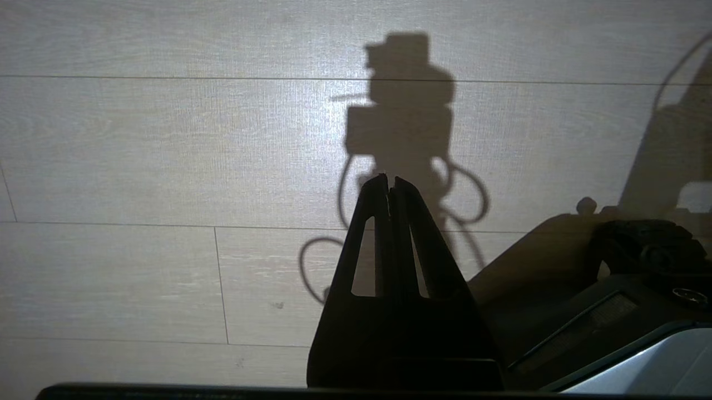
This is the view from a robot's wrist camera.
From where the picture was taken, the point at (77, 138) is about 47 cm away.
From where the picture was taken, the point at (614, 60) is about 43 cm away.
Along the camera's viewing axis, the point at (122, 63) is 44 cm out.
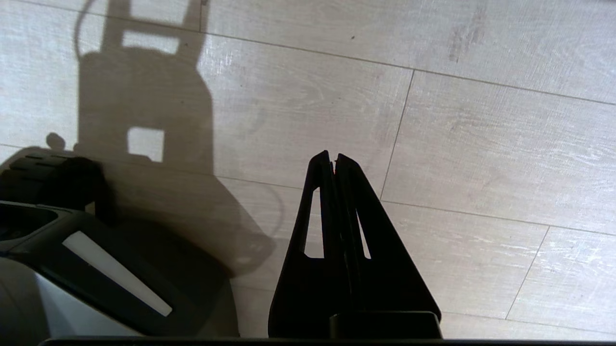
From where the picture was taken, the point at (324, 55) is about 41 cm away.
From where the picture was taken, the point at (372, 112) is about 44 cm away.
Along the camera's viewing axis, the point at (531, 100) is 43 cm out.
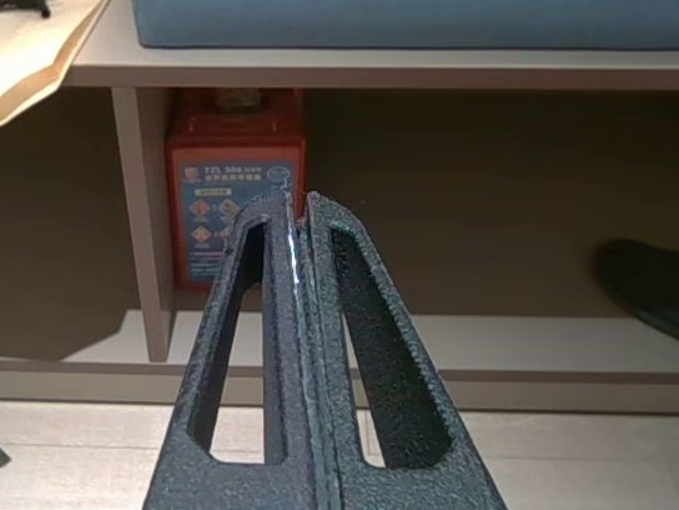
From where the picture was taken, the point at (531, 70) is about 62 cm away.
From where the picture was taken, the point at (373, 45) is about 62 cm away.
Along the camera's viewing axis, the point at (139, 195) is 67 cm out.
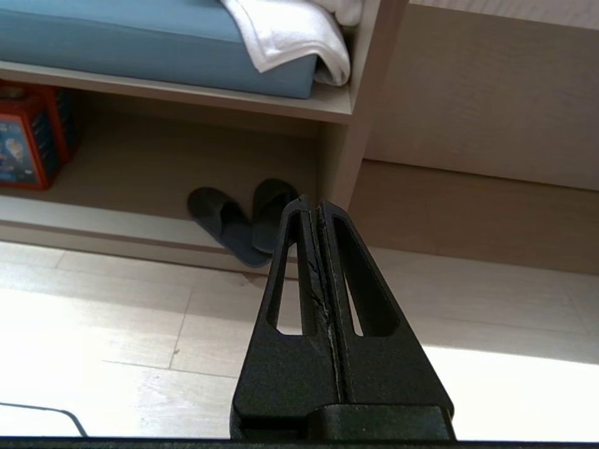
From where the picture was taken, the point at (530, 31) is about 102 cm away.
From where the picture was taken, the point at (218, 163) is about 108 cm away.
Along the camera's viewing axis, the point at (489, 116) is 119 cm out.
